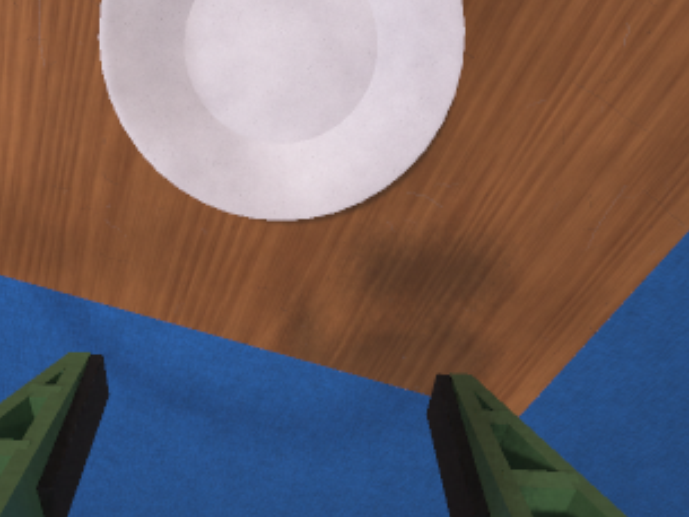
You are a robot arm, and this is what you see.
| measured depth of the plate seen at [281, 32] | 28.6 centimetres |
| pixel [353, 278] depth | 37.5 centimetres |
| pixel [498, 348] vs pixel [590, 21] farther | pixel [498, 348] |
| pixel [25, 323] camera distance | 119.5 centimetres |
